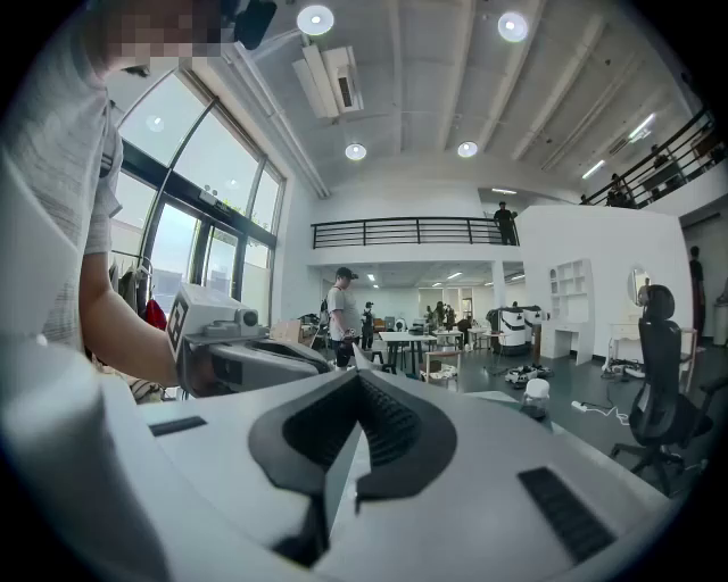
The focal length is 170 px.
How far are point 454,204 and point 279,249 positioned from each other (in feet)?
16.124

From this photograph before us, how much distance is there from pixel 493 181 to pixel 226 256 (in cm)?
728.5

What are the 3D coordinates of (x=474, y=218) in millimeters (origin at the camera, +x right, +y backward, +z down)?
(3235, -4197, -1955)

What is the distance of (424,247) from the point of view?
14.313 ft

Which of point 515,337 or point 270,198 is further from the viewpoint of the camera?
point 270,198

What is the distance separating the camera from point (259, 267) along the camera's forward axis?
10.741 ft

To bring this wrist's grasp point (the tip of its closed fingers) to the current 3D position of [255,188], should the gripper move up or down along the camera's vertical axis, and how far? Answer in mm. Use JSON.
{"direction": "up", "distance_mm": 2069}

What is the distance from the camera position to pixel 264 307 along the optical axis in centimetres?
337.8

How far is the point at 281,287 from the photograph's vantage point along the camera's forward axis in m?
3.550

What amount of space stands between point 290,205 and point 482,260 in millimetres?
5187

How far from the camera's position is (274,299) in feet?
11.558

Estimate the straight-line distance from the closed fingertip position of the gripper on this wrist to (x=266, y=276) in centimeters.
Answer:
396.1

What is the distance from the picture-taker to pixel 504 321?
9.925ft

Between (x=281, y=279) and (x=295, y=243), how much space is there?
102.9 cm

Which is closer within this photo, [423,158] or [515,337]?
[515,337]

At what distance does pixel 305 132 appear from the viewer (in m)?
3.387

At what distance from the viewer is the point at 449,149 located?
417.5 cm

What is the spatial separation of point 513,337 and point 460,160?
5.314m

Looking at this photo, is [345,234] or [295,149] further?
[345,234]

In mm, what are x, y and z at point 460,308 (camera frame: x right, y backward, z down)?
(3849, -6148, 844)

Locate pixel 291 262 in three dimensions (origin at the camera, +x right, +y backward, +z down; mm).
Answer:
(-1676, -3926, -602)

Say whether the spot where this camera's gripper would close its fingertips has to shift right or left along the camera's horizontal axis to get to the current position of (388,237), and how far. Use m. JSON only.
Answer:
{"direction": "right", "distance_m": 0.745}

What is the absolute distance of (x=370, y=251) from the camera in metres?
4.588

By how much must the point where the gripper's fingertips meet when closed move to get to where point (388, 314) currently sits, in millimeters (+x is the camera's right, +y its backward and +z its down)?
(1039, -6414, 1000)

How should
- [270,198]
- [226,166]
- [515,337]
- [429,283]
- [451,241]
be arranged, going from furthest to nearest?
[429,283], [451,241], [270,198], [515,337], [226,166]

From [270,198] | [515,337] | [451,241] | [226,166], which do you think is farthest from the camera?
[451,241]

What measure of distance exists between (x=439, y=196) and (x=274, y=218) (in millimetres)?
4569
